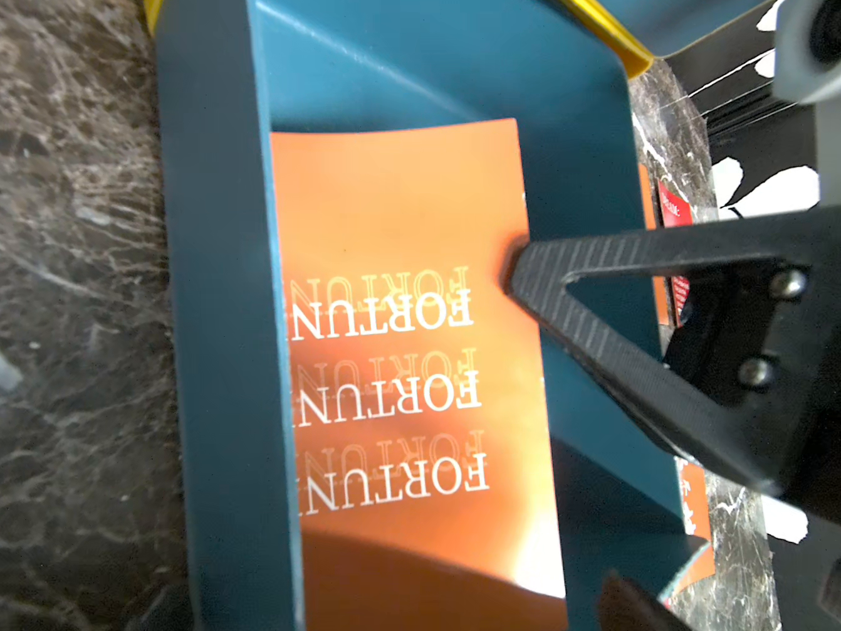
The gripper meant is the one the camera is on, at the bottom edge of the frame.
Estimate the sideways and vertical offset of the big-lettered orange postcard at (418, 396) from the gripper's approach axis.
It's 0.8 centimeters right and 2.8 centimeters up in the gripper's frame.

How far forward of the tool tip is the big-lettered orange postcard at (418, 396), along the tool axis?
3.6 centimeters in the pointing direction.

